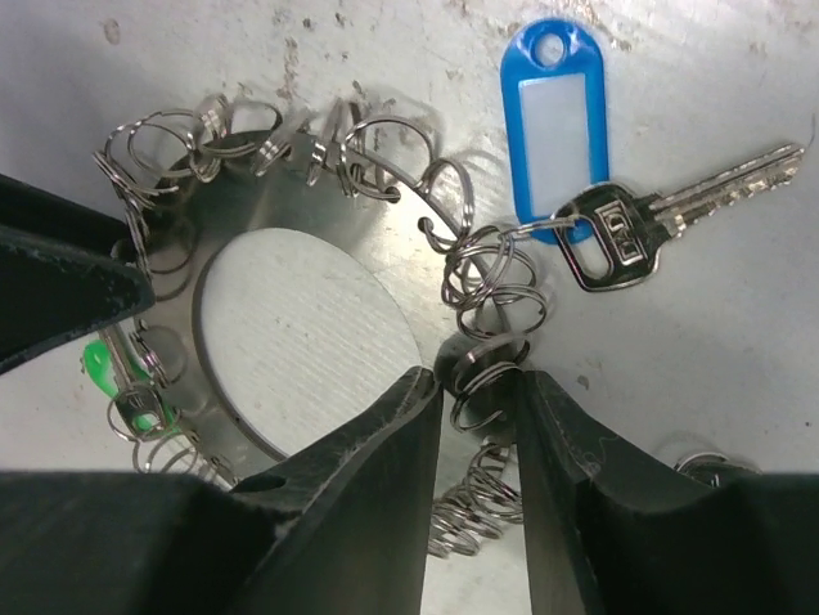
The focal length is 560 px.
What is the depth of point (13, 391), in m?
0.25
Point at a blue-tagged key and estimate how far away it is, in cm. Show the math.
Pixel: (553, 64)
Endpoints: (505, 124), (605, 113)
Size in the image = sqrt((605 - 505)**2 + (124 - 113)**2) = 101 px
Real size ~ 2.3 cm
Depth = focal length * real size / size in the image = 560 * 2.3 / 101 = 12.8 cm
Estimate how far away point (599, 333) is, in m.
0.14
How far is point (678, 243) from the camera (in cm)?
12.5
